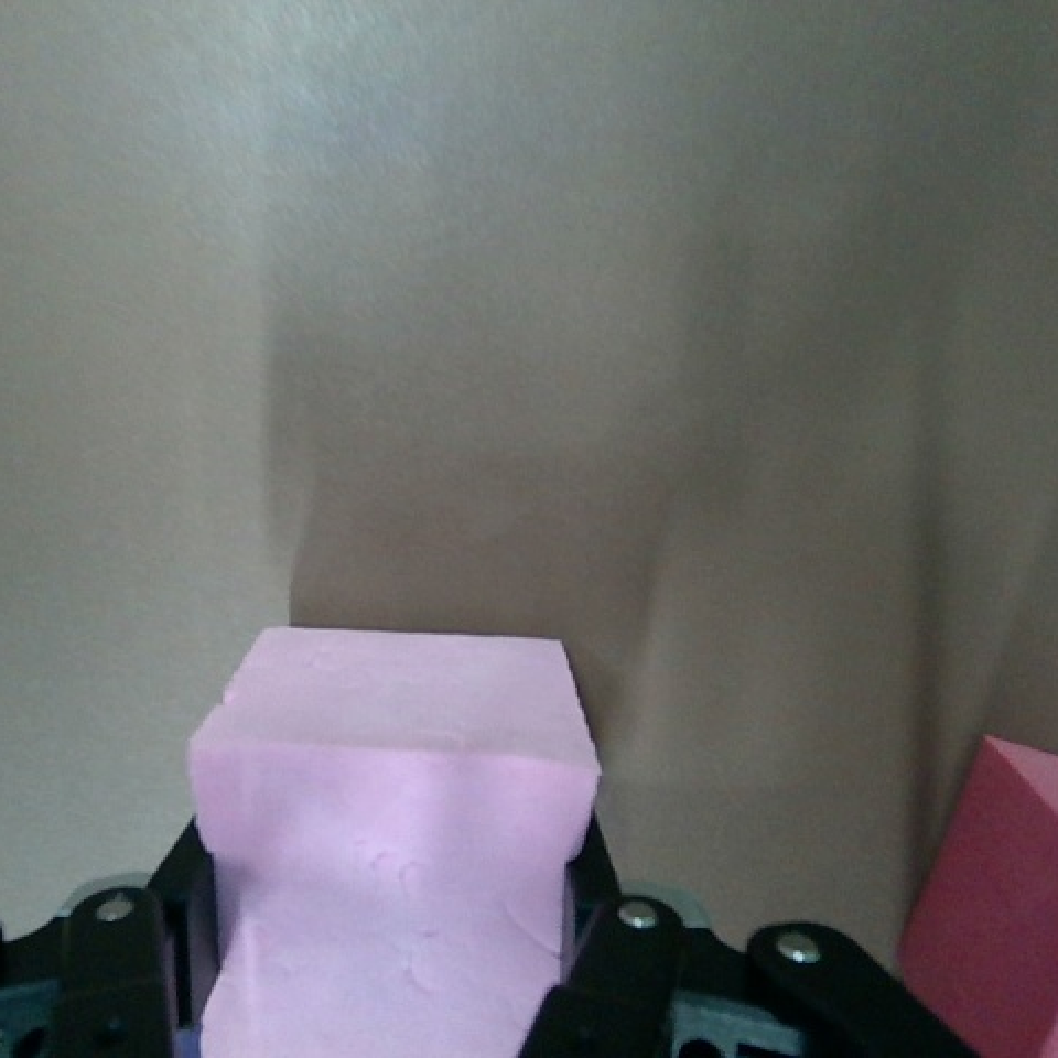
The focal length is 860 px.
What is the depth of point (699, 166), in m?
0.171
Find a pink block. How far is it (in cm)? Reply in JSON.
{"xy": [1026, 942], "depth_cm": 15.6}
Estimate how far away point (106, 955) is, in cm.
10.2
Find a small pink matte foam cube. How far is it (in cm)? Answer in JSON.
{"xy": [393, 783], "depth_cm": 12.6}
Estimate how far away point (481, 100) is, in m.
0.170
